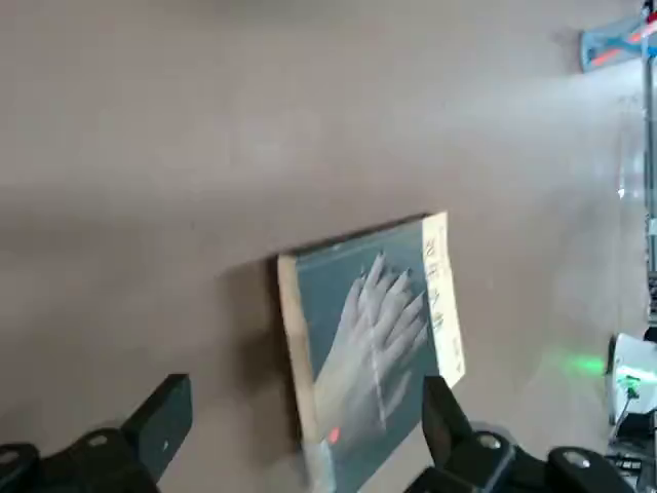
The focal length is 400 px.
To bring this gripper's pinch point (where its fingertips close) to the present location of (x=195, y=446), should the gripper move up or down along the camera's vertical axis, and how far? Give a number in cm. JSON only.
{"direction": "down", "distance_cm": 5.5}

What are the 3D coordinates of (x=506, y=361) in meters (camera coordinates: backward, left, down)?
(-0.526, -0.234, 0.145)

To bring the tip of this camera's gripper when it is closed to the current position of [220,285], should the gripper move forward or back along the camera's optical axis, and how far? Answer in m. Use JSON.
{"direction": "forward", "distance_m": 0.069}

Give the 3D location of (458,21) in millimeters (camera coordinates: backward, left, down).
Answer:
(-424, -137, -248)

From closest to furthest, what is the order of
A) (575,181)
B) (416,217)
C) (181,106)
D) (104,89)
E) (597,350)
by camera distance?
(104,89), (181,106), (416,217), (575,181), (597,350)

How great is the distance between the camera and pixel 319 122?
27.9cm

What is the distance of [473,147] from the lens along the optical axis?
1.485 ft

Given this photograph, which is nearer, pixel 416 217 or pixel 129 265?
pixel 129 265

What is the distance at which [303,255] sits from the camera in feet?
0.744

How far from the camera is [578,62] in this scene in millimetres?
781

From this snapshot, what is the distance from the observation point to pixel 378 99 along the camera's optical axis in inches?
12.84

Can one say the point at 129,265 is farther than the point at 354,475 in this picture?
No

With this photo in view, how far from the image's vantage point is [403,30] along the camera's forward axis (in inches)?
13.84

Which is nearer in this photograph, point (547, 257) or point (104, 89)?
point (104, 89)

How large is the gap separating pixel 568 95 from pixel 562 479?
2.705 ft

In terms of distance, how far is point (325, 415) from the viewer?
0.238 m

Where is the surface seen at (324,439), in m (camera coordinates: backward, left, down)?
(-0.237, 0.003, 0.112)

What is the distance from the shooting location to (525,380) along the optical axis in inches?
22.60

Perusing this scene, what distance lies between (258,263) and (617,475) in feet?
0.640

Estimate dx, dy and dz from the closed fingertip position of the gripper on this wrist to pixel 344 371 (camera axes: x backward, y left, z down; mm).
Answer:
(-97, -17, 25)

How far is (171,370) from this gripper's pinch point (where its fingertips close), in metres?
0.089

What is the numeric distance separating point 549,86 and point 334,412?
2.165 ft

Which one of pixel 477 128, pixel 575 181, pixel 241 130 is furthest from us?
pixel 575 181

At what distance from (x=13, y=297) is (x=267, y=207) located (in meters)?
0.134

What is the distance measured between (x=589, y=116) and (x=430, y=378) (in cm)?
95.2

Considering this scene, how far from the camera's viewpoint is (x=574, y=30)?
0.761 metres

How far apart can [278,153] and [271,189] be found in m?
0.024
